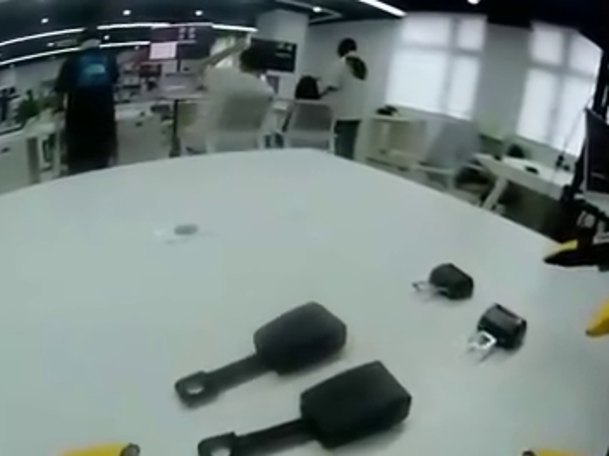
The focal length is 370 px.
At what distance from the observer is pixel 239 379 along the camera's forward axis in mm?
286

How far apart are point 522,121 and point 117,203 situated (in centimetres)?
507.6

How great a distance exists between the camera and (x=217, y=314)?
374 mm

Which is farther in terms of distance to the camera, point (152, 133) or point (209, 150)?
point (152, 133)

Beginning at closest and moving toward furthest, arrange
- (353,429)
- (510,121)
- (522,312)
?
(353,429) → (522,312) → (510,121)

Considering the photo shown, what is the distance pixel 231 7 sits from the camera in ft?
18.934

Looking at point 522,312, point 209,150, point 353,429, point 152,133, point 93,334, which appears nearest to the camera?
point 353,429

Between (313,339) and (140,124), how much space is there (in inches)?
129.84

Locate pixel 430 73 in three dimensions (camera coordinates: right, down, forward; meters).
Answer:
(1.895, -2.458, 5.088)

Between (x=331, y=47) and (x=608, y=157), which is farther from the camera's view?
(x=331, y=47)

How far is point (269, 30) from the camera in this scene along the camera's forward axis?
6.123m

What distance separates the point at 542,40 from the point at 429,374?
17.648 ft

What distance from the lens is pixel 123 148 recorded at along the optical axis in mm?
2954

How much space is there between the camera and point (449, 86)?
4.910 metres

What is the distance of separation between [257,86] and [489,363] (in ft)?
8.578

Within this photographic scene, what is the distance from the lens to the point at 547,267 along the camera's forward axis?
0.586 meters

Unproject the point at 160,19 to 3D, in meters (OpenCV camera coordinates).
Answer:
(-2.521, -3.744, 5.353)

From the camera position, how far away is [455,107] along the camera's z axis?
16.096ft

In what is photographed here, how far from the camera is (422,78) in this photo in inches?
204.42

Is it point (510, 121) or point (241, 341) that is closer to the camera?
point (241, 341)

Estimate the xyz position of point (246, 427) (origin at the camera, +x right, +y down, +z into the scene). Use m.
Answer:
(-0.045, 0.147, 0.241)

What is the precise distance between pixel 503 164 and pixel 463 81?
9.937 ft

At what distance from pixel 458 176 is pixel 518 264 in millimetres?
2808
